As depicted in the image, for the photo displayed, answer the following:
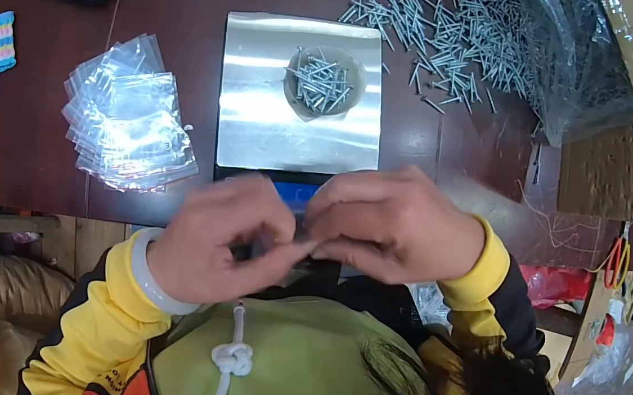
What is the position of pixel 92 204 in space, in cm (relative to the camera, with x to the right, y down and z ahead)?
(-24.9, 0.6, 32.9)

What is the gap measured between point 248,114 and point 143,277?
596mm

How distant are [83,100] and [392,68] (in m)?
0.36

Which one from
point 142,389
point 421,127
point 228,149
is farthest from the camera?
point 421,127

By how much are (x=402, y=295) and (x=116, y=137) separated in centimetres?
42.7

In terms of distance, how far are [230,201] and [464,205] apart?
336 mm

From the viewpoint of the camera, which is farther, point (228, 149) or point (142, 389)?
point (228, 149)

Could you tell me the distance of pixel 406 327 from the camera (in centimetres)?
46.9

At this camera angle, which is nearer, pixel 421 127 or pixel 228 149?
pixel 228 149

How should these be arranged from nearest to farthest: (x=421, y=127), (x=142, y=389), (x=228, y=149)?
(x=142, y=389)
(x=228, y=149)
(x=421, y=127)

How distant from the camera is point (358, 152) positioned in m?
0.35

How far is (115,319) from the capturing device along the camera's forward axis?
0.20 meters

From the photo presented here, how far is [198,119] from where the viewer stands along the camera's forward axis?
345 millimetres

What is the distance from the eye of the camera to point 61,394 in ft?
0.66

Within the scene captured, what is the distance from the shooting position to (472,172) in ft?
1.37

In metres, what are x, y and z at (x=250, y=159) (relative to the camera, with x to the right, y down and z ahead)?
(-0.061, -0.036, 0.322)

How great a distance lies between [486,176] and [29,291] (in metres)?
0.88

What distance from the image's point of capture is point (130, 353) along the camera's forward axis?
0.24m

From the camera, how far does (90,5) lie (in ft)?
1.00

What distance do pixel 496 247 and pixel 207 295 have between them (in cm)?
20.7

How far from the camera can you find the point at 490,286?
0.757 ft

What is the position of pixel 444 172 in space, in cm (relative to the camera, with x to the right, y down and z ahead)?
(16.0, -3.1, 41.0)
